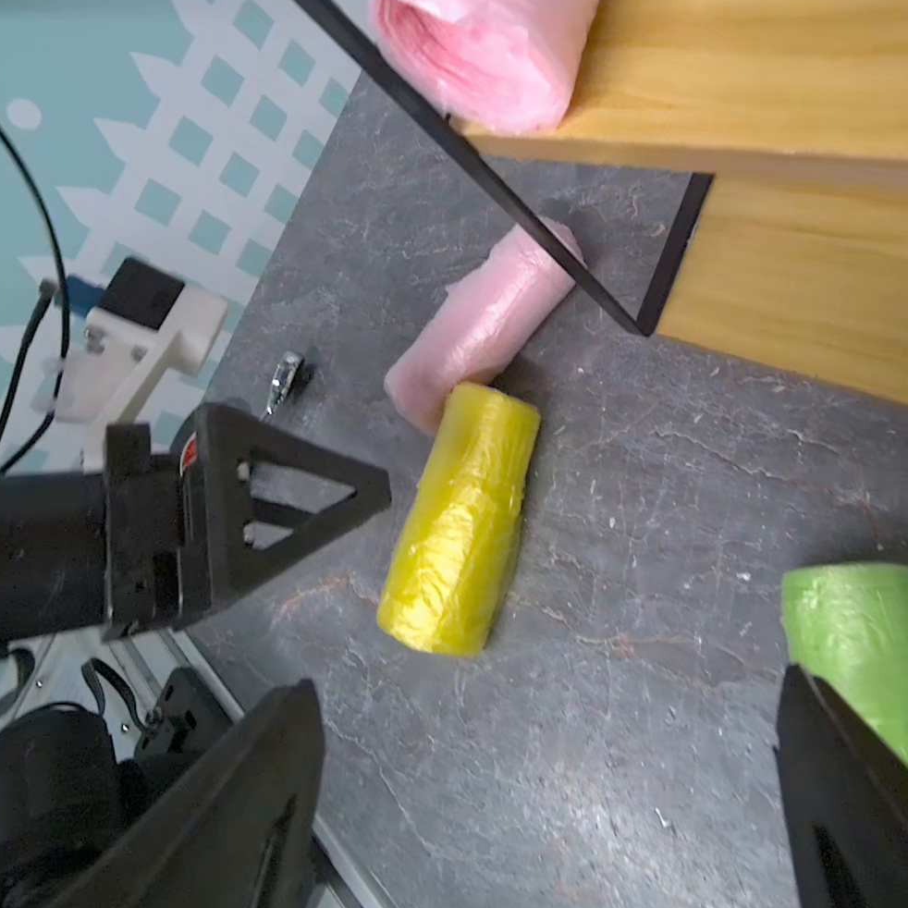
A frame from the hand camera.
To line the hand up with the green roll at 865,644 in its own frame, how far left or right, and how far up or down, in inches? 4.4 in right and 3.4 in down.
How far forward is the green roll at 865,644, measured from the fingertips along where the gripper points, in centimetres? About 9.5 cm.
